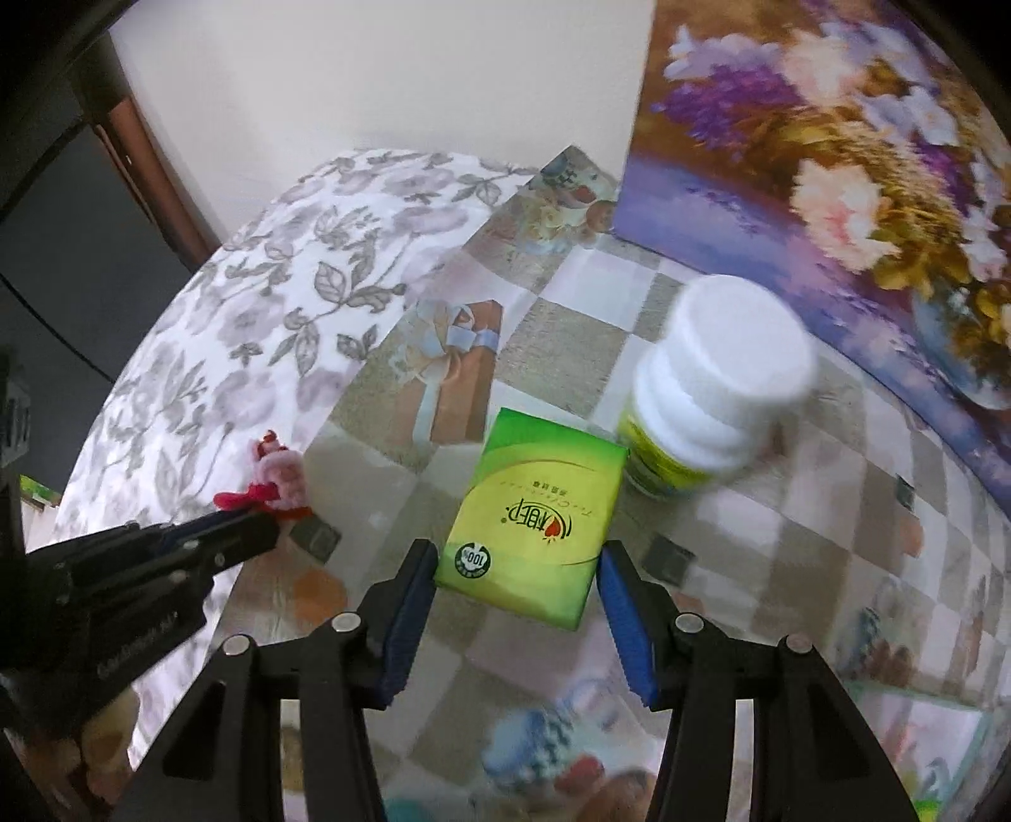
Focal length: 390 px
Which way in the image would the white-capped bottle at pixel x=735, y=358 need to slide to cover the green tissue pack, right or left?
Left
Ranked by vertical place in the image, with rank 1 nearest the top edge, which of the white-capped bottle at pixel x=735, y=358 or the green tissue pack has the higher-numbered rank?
The green tissue pack
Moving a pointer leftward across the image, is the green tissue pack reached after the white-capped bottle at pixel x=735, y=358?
Yes
